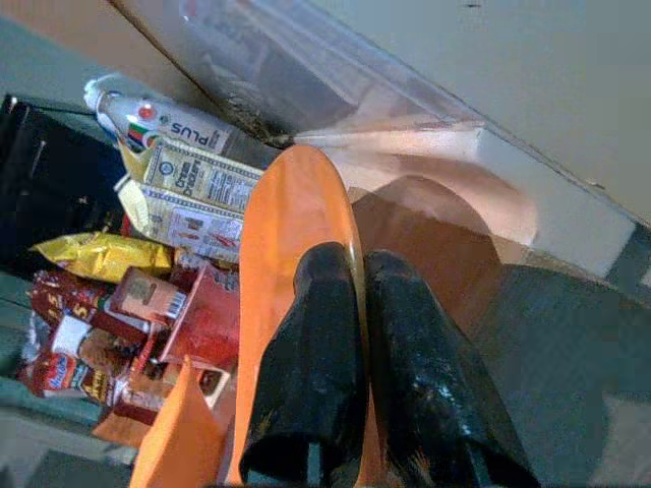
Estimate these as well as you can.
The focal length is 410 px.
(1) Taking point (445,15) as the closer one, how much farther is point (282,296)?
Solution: Approx. 85 millimetres
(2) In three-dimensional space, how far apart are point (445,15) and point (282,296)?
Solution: Approx. 126 millimetres
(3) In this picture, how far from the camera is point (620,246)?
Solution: Approx. 130 millimetres
